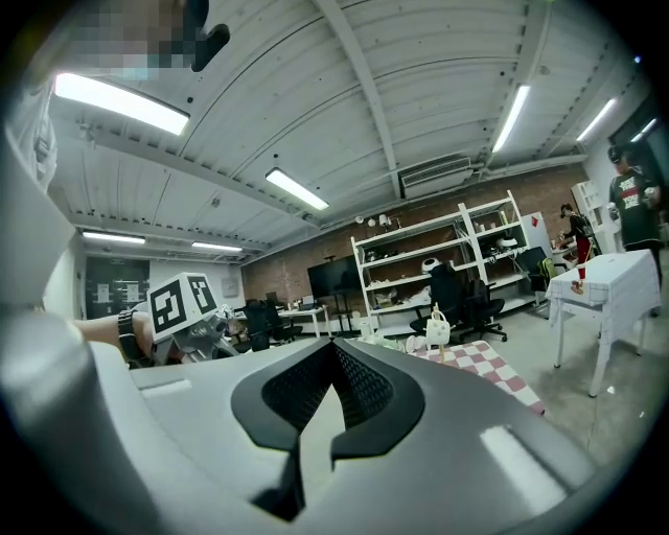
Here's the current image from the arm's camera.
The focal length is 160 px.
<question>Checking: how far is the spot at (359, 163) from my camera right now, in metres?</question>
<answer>approx. 2.183 metres</answer>
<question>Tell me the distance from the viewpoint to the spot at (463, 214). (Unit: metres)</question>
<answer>approx. 2.043 metres</answer>
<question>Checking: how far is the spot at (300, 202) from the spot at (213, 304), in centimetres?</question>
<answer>approx. 310.7 centimetres</answer>
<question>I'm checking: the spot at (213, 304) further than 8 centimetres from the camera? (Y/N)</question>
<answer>Y</answer>
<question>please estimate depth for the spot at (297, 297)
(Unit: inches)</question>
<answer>approx. 168.2 inches</answer>
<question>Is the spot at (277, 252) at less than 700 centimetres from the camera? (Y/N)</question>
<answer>Y</answer>
